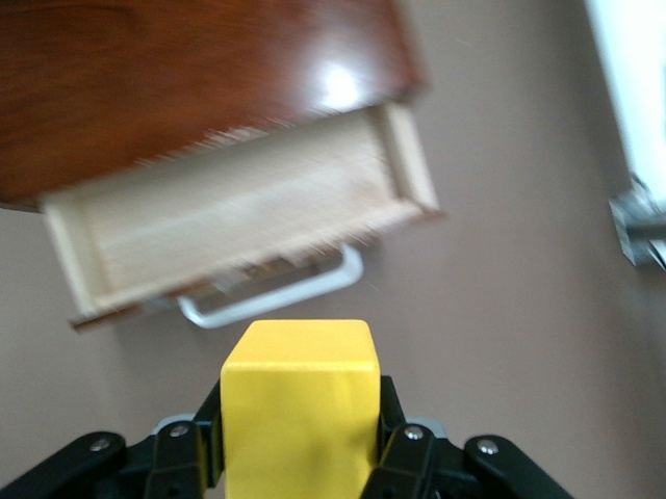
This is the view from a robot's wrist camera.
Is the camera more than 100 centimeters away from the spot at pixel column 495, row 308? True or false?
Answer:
false
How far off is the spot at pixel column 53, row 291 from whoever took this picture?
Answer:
49.7 centimeters
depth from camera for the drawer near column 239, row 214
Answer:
40.1 centimeters
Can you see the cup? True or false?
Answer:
false
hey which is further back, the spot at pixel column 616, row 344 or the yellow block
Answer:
the spot at pixel column 616, row 344
